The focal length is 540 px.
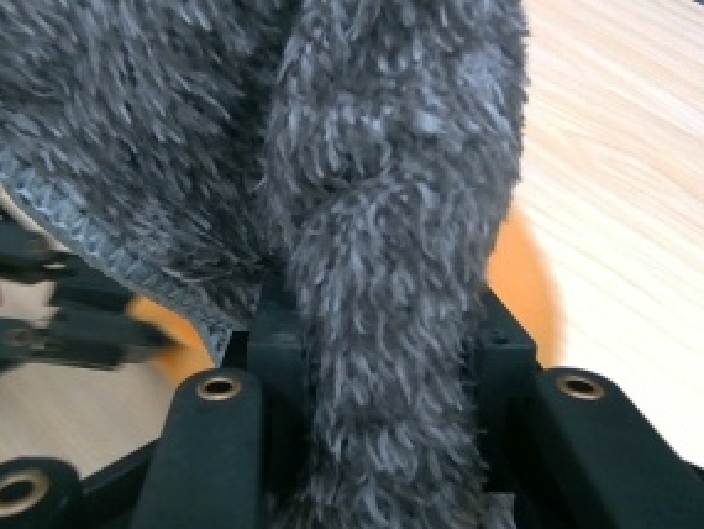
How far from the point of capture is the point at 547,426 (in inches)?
2.69

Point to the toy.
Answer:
(524, 278)

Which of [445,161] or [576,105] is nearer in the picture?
[445,161]

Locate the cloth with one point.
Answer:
(169,92)

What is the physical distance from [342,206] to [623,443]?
46 mm

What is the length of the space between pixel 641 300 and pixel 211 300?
0.22 meters

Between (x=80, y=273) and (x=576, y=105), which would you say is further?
(x=576, y=105)

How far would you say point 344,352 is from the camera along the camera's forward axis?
7.4cm

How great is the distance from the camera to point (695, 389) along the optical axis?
235 mm

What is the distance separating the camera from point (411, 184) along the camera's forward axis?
0.08 metres

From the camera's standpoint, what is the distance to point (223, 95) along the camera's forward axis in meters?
0.09

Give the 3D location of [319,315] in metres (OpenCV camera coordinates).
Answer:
(-0.005, 0.007, 0.077)

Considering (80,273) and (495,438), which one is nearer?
(495,438)

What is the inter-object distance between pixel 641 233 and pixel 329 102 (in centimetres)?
24.2

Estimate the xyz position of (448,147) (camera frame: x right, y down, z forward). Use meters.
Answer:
(0.013, -0.016, 0.076)

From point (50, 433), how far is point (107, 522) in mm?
167

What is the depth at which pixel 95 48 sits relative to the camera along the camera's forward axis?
0.266 feet

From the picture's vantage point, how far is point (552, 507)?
6.6 cm

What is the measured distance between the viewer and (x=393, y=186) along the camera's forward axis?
0.08 metres
